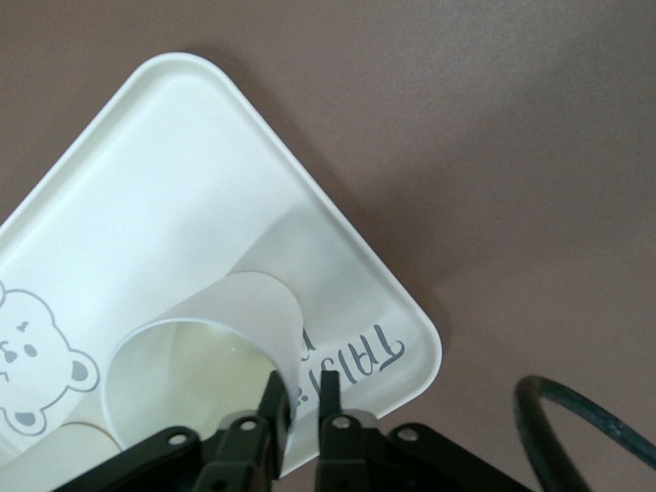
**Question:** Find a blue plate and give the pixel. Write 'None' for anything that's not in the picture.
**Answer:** None

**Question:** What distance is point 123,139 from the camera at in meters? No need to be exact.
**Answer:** 0.21 m.

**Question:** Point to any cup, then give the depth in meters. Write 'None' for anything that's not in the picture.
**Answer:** 196,359, 0.20 m

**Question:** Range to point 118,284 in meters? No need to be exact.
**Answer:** 0.24 m.

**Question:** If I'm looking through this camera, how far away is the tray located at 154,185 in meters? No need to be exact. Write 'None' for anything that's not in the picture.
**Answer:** 0.21 m.

